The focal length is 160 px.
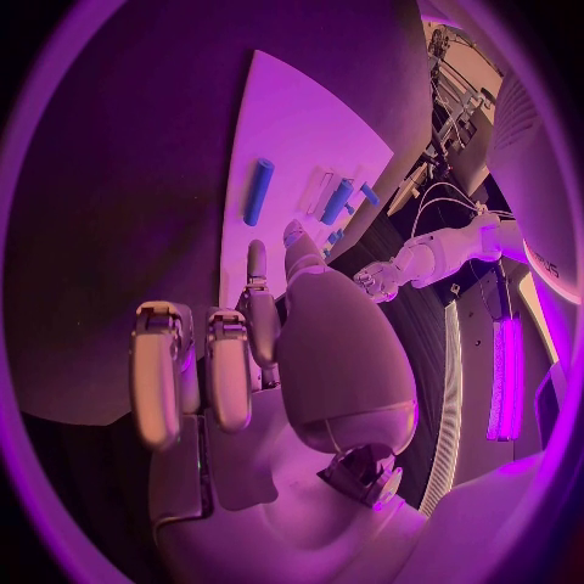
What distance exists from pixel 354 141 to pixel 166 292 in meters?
0.267

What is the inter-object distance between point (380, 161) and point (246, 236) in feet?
0.986

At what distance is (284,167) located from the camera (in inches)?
5.39

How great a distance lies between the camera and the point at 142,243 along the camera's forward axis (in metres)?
0.091

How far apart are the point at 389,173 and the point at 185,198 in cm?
50.5

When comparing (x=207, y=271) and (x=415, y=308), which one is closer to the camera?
(x=207, y=271)

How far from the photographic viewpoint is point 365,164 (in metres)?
0.232

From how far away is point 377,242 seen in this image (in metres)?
1.725

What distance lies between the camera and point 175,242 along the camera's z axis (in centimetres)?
11.4

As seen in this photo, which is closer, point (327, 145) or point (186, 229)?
point (186, 229)

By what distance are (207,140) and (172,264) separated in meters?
0.091

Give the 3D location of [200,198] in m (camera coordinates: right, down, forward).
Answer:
(-0.067, -0.056, 0.106)

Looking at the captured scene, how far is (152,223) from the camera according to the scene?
0.088m

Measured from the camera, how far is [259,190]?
0.389 feet

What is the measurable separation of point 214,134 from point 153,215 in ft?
0.197

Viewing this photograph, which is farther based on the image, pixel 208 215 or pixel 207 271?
pixel 207 271

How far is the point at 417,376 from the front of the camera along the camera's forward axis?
3.891 feet

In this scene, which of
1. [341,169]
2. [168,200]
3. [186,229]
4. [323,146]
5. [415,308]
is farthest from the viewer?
[415,308]

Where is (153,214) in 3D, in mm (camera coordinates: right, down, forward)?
(-92, -42, 85)

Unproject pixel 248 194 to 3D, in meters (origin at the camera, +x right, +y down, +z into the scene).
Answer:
(-0.034, -0.069, 0.132)

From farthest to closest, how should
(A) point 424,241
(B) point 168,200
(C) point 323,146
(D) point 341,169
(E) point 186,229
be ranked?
(A) point 424,241 > (D) point 341,169 > (C) point 323,146 > (E) point 186,229 > (B) point 168,200

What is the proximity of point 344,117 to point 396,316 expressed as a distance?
162.3 centimetres

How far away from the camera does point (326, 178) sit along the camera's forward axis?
171mm
